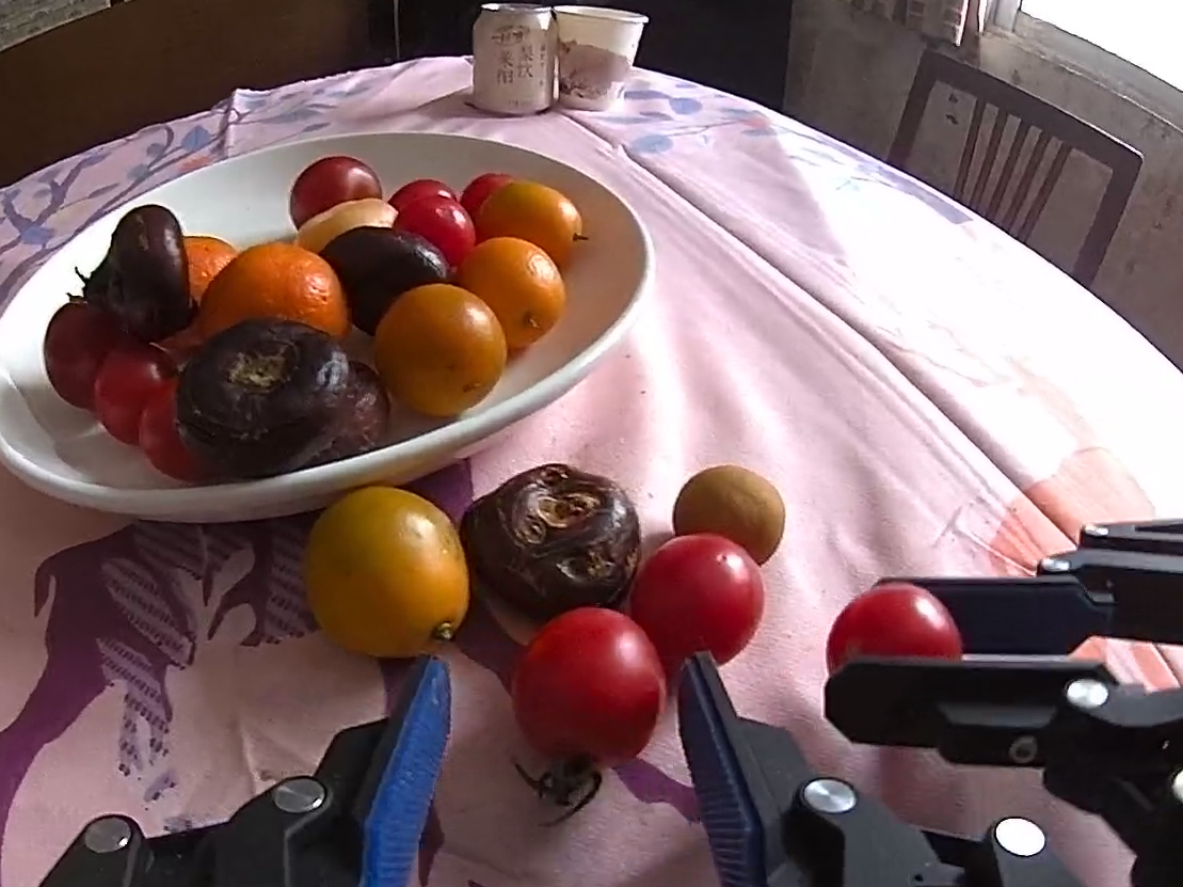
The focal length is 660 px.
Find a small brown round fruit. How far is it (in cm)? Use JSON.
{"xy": [730, 511], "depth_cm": 15.9}
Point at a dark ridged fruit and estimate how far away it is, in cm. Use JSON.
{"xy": [553, 536], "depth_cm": 15.0}
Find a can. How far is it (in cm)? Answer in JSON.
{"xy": [513, 60], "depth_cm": 40.7}
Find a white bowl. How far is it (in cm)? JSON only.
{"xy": [605, 341], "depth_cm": 17.1}
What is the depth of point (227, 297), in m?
0.16
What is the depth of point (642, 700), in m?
0.12
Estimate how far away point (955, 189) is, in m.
0.74
